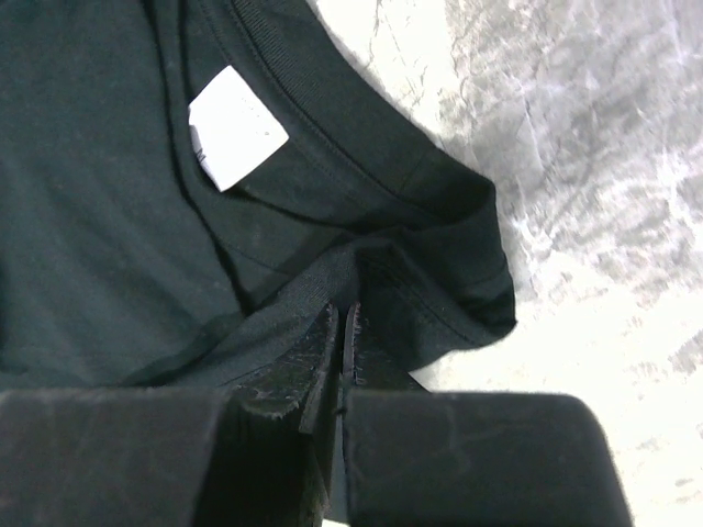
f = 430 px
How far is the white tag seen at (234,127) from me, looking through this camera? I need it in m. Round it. Somewhere near 0.15 m.
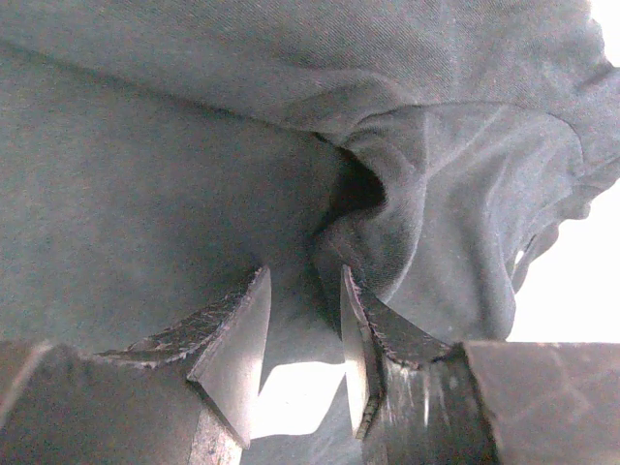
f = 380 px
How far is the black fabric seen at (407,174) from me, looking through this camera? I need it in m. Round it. Somewhere near 0.13 m.
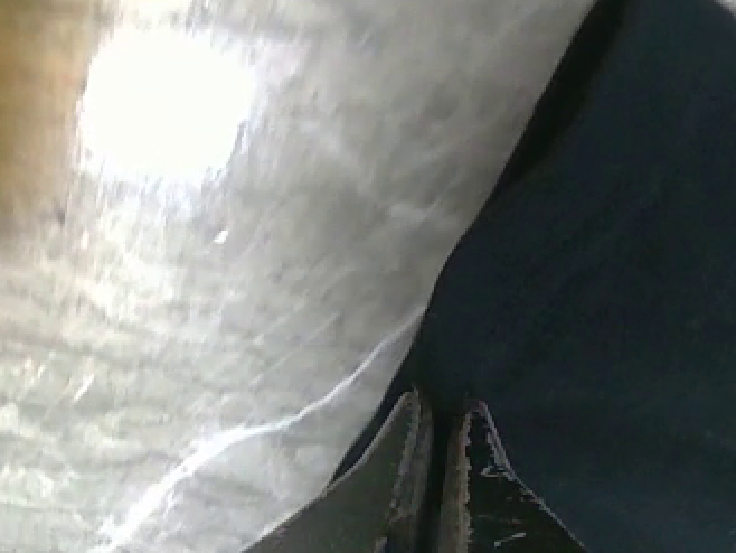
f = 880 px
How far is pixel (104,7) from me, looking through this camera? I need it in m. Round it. Somewhere near 0.14 m.
